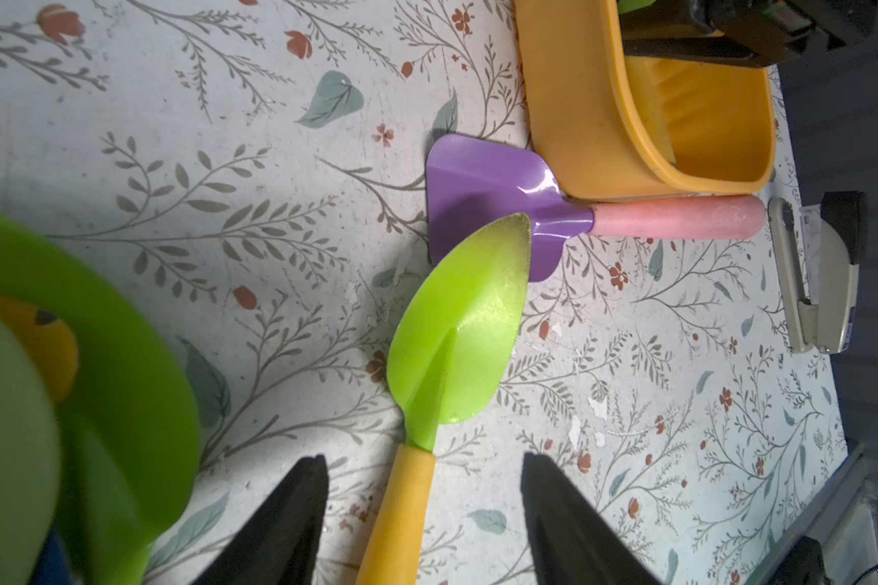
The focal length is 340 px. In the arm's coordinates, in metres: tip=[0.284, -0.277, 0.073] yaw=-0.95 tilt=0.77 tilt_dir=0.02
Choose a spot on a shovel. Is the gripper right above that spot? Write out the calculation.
Shovel: pixel (459, 324)
Spot straight below the gripper: (354, 425)
Error right in the image: about 0.036 m
Error up in the image: about 0.040 m
Image right, in the arm's axes = (cos(yaw), sin(yaw)) = (cos(-0.95), sin(-0.95)) = (0.582, -0.813)
Image up, in the arm's axes = (-sin(yaw), cos(yaw)) = (0.813, 0.582)
Move = error right * image right + error up * image up = 0.036 * (0.582, -0.813) + 0.040 * (0.813, 0.582) = (0.053, -0.006) m
Goal = tip + move = (0.284, -0.277) + (0.053, -0.006) = (0.337, -0.283) m
Length of the move = sqrt(0.053^2 + (-0.006)^2) = 0.053 m
Lined up (within 0.02 m)? 0.053 >= 0.02, so no
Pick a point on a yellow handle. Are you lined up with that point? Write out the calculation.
Yellow handle: pixel (391, 560)
Spot straight below the gripper: (354, 425)
Error right in the image: about 0.010 m
Error up in the image: about -0.043 m
Image right, in the arm's axes = (cos(yaw), sin(yaw)) = (cos(-0.95), sin(-0.95)) = (0.582, -0.813)
Image up, in the arm's axes = (-sin(yaw), cos(yaw)) = (0.813, 0.582)
Move = error right * image right + error up * image up = 0.010 * (0.582, -0.813) + (-0.043) * (0.813, 0.582) = (-0.029, -0.033) m
Goal = tip + move = (0.284, -0.277) + (-0.029, -0.033) = (0.255, -0.310) m
Length of the move = sqrt((-0.029)^2 + (-0.033)^2) = 0.044 m
Lined up (within 0.02 m)? 0.044 >= 0.02, so no
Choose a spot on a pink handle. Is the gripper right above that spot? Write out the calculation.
Pink handle: pixel (725, 218)
Spot straight below the gripper: (354, 425)
Error right in the image: about 0.196 m
Error up in the image: about 0.096 m
Image right, in the arm's axes = (cos(yaw), sin(yaw)) = (cos(-0.95), sin(-0.95)) = (0.582, -0.813)
Image up, in the arm's axes = (-sin(yaw), cos(yaw)) = (0.813, 0.582)
Move = error right * image right + error up * image up = 0.196 * (0.582, -0.813) + 0.096 * (0.813, 0.582) = (0.192, -0.103) m
Goal = tip + move = (0.284, -0.277) + (0.192, -0.103) = (0.476, -0.380) m
Length of the move = sqrt(0.192^2 + (-0.103)^2) = 0.218 m
Lined up (within 0.02 m)? 0.218 >= 0.02, so no
